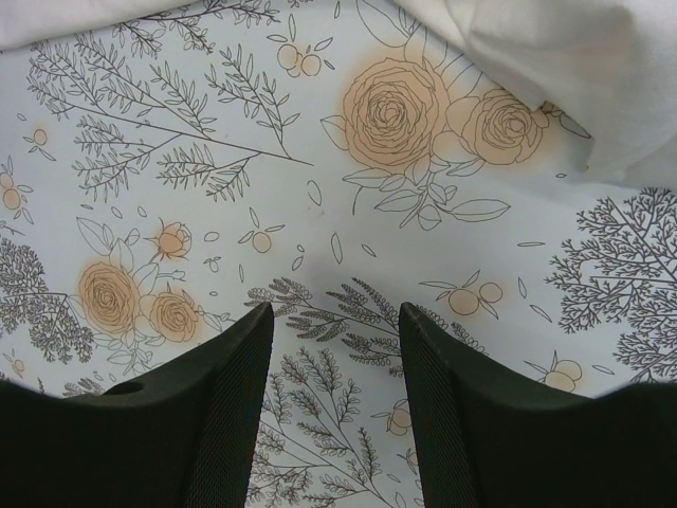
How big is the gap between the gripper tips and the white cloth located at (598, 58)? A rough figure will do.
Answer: approx 105mm
